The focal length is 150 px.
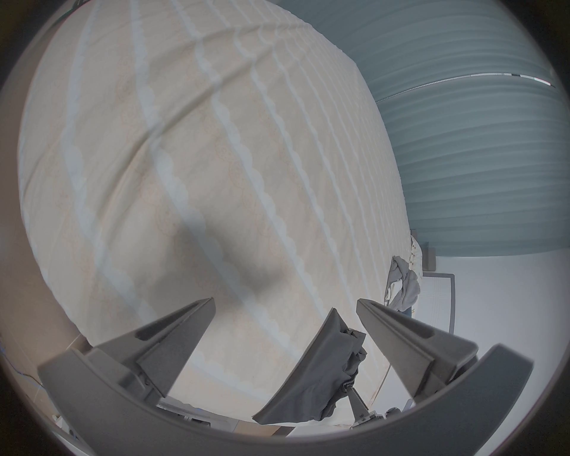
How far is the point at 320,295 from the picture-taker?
0.743 feet

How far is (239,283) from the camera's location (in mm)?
142

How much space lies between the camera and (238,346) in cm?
13.4

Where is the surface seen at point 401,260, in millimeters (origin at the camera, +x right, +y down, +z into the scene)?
(514, 141, 562)

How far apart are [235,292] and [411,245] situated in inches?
61.57

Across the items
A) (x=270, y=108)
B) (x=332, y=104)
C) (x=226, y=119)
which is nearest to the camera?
(x=226, y=119)

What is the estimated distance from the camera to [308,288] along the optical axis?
20.9cm

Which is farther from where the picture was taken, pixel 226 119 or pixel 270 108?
pixel 270 108

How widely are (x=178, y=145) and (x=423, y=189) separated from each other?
5.726 ft

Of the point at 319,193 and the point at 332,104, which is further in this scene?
the point at 332,104

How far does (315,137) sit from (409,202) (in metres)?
1.593

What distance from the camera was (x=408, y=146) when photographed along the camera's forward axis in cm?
100.7

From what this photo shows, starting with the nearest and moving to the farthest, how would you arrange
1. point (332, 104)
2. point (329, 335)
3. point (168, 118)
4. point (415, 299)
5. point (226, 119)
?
point (168, 118)
point (226, 119)
point (329, 335)
point (332, 104)
point (415, 299)

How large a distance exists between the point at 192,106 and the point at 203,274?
160mm

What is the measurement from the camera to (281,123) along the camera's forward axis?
0.189 m

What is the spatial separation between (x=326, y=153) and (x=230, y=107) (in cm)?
17.9

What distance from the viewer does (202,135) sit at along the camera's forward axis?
122mm

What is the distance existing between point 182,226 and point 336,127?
35.2 cm

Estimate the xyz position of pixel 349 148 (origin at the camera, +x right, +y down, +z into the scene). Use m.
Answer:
(0.157, -0.190, 0.327)

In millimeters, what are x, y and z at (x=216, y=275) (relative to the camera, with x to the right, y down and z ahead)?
(-60, 42, 128)

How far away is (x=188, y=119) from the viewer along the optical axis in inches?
4.40

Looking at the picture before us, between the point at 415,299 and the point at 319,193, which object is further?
the point at 415,299

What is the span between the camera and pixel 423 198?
114.8 centimetres
